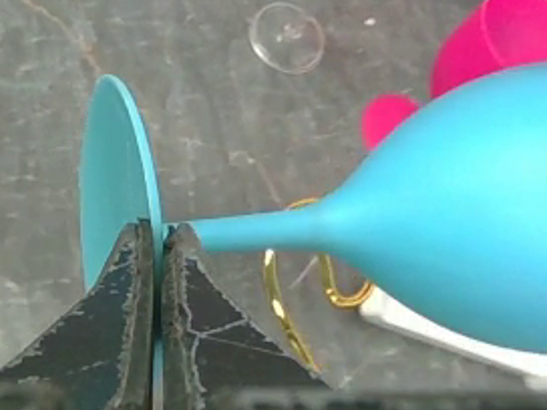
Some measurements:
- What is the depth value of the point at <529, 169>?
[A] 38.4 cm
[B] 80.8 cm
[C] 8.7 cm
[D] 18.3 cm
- [D]
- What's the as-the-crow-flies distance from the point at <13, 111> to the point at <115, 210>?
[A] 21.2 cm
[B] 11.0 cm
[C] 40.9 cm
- [C]
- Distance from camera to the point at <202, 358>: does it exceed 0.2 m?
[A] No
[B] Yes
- [A]
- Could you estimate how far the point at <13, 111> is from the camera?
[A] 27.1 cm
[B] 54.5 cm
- [B]
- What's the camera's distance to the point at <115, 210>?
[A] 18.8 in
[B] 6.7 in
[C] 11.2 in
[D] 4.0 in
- [B]
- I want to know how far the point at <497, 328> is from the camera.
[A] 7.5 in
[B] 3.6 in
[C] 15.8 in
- [A]
